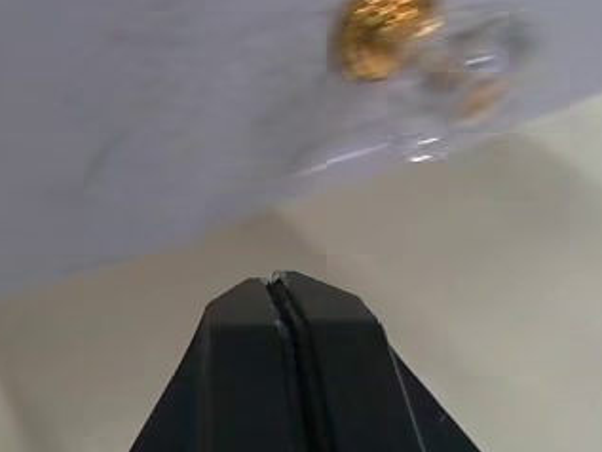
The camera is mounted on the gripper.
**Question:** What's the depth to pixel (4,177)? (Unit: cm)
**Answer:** approximately 7.9 cm

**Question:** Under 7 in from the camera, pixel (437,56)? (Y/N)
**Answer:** Y

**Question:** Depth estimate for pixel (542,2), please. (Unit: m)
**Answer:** approximately 0.115 m

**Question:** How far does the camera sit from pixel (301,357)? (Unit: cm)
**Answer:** approximately 7.6 cm

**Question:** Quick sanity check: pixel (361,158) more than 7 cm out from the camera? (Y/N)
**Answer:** Y

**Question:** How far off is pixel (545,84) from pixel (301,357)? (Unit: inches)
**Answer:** approximately 3.0 in

